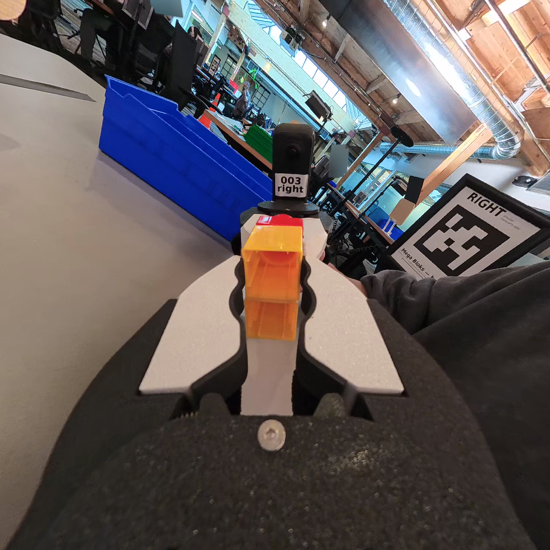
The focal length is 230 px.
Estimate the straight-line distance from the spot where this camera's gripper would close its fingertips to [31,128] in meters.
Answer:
0.40

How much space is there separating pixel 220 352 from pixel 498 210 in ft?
2.56

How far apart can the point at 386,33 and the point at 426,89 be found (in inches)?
35.99

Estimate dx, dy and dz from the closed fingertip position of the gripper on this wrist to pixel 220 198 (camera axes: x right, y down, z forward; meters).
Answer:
(-0.090, -0.117, 0.240)

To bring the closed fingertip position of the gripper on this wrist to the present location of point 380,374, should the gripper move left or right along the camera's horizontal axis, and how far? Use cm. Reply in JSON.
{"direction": "right", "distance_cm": 3.1}

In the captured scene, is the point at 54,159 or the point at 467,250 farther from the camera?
the point at 467,250

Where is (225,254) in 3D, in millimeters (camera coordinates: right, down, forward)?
(-82, -34, 385)

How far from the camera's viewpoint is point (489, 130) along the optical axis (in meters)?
3.24

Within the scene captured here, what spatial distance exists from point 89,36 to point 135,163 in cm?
369.5

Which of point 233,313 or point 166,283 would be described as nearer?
point 233,313

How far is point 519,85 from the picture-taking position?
302.0 cm

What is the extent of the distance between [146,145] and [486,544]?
0.46 metres

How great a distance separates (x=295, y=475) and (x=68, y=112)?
0.59 m

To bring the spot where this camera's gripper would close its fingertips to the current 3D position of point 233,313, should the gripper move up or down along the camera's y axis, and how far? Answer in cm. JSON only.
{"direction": "down", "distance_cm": 2.4}

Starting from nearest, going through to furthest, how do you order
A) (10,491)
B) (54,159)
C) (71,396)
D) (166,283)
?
(10,491) < (71,396) < (166,283) < (54,159)

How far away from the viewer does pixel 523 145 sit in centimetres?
330.1

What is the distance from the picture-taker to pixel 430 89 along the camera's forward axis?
328.6 centimetres

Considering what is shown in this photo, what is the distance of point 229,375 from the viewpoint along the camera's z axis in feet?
0.23

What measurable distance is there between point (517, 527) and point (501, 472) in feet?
1.00

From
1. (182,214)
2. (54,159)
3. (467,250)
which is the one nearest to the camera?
(54,159)

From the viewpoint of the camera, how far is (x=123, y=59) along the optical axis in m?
2.62

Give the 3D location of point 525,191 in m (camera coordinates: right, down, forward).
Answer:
(3.817, -1.278, 3.520)

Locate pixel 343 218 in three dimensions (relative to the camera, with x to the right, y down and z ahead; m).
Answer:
(1.374, -1.127, 4.621)

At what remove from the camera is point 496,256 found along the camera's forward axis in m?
0.56

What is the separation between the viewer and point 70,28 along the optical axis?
326.5cm

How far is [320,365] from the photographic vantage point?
6.8cm

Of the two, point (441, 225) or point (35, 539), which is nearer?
point (35, 539)
